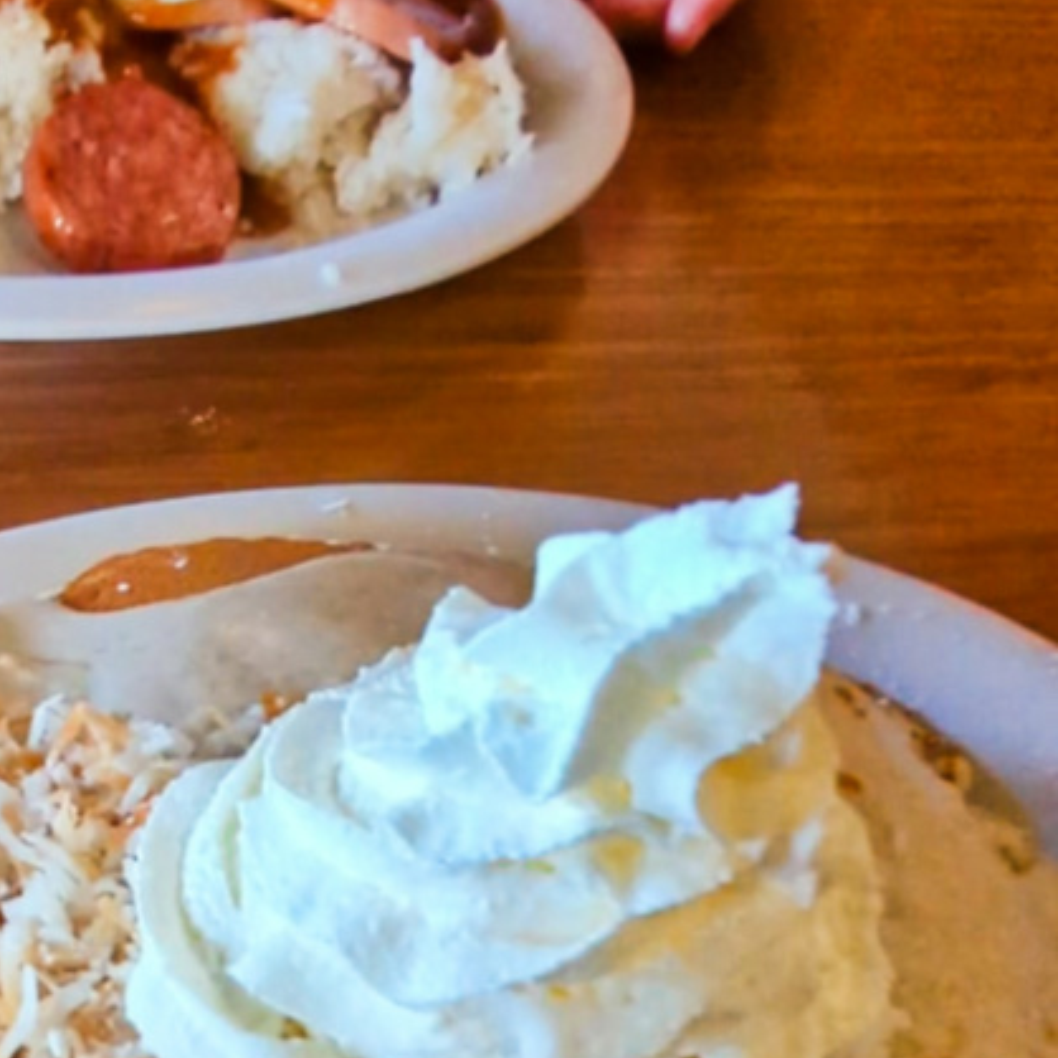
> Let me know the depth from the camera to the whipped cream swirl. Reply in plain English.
Along the camera's viewing axis, the whipped cream swirl is 13.9 in out.
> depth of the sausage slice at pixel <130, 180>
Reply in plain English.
From the lens, the sausage slice at pixel <130, 180> is about 21.8 in away.
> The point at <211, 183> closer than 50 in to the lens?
Yes
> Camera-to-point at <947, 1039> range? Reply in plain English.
From where the picture was taken, the point at <947, 1039> is about 14.9 in away.
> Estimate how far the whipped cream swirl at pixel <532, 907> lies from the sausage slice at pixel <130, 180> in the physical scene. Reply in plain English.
The Euclidean distance from the sausage slice at pixel <130, 180> to the whipped cream swirl at pixel <532, 907> measures 9.4 in.
